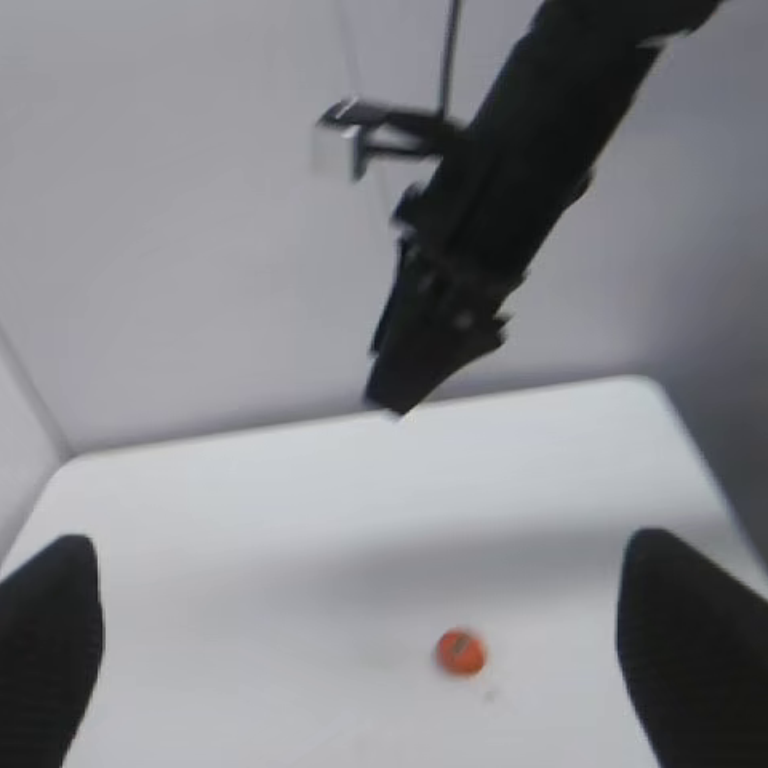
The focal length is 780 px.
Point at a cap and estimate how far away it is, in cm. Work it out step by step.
Pixel: (461, 650)
Opposite edges: (435, 647), (487, 658)
Size in pixels = √((487 - 435)² + (658 - 647)²) = 53 px
Physical size ≈ 3.2 cm
Depth = focal length · physical size / size in pixels = 780 · 3.2 / 53 = 47.1 cm
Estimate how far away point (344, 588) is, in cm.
55.6
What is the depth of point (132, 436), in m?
0.808
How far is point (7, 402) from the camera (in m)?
0.752
